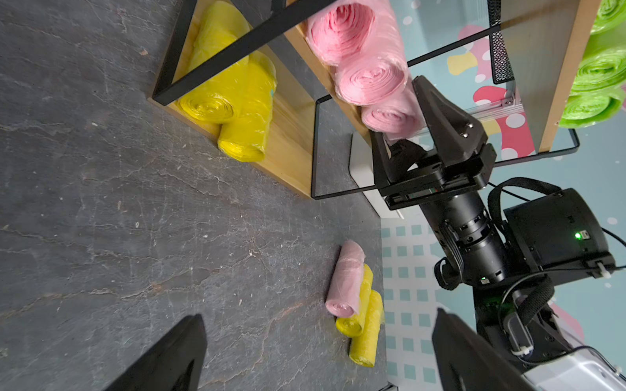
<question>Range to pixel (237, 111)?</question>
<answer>About 11.2 inches</answer>
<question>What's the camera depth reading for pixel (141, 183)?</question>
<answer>About 9.6 inches</answer>
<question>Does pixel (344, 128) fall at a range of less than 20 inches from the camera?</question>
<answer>No</answer>
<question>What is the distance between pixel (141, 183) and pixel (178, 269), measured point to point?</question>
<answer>About 3.3 inches</answer>
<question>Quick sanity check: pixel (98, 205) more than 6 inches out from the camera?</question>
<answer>Yes</answer>
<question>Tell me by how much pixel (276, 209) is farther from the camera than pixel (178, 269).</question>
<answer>About 5.5 inches</answer>
